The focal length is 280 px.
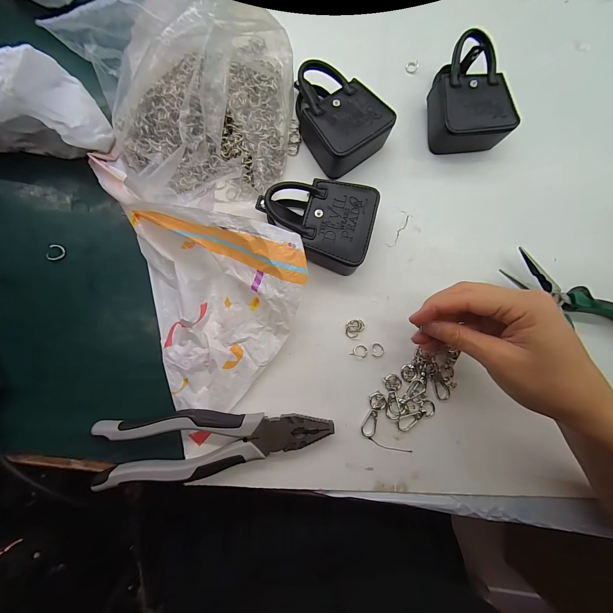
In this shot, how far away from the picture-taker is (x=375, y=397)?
0.264 meters

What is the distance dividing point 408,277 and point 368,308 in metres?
0.051

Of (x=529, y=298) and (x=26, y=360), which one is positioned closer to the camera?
(x=529, y=298)

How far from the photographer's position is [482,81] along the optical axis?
0.276 meters

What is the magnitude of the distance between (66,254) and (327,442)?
30.2 cm

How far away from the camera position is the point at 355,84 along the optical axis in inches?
10.66

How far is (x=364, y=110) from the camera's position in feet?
0.869

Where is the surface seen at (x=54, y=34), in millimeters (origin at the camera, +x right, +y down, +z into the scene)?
(-213, -231, 239)

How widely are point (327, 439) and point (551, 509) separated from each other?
0.703ft

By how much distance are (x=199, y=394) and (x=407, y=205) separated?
27.6 centimetres

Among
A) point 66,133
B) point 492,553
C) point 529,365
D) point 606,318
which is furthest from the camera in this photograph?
point 492,553

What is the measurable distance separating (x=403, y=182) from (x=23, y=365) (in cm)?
40.4

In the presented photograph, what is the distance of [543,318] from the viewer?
7.10 inches

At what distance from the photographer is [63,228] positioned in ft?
0.886

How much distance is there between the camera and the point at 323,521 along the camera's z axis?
1.240 ft

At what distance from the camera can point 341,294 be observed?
10.87 inches

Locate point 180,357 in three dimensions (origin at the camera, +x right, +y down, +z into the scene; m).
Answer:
(-0.112, 0.045, 0.250)

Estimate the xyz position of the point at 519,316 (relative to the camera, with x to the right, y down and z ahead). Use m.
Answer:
(0.141, 0.006, 0.187)

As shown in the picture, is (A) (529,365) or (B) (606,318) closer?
(A) (529,365)

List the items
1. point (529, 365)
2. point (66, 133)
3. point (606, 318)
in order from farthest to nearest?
point (606, 318) > point (66, 133) > point (529, 365)

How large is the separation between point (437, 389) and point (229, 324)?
20.5cm

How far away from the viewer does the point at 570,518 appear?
254mm

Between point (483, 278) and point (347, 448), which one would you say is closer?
point (347, 448)
